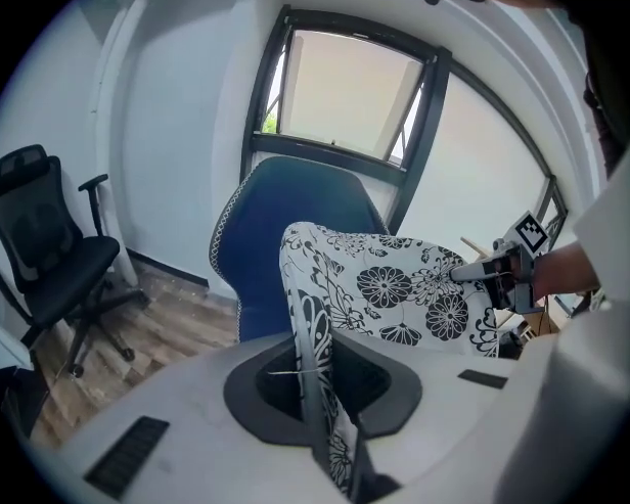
Of the surface at [313, 178] and the surface at [175, 309], the one farther from the camera is the surface at [175, 309].
The vector from the surface at [203, 232] to the surface at [277, 295] has a length of 572 mm.
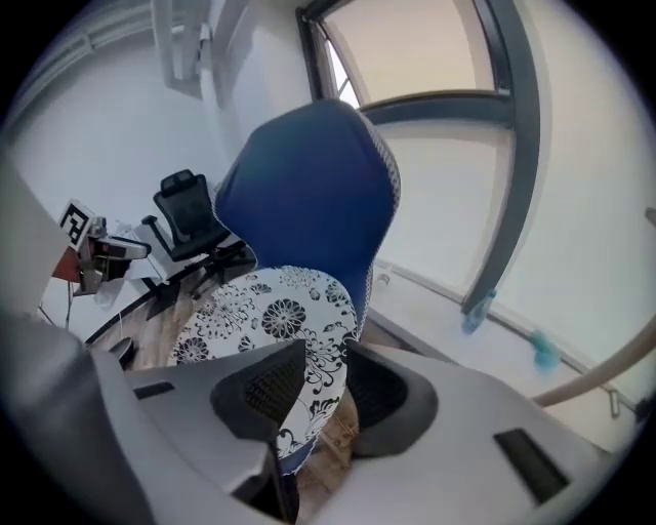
Of the surface at [344, 118] and the surface at [448, 209], the one farther from the camera is the surface at [448, 209].
The vector from the surface at [344, 118] to the surface at [412, 191] has a length of 543 mm.
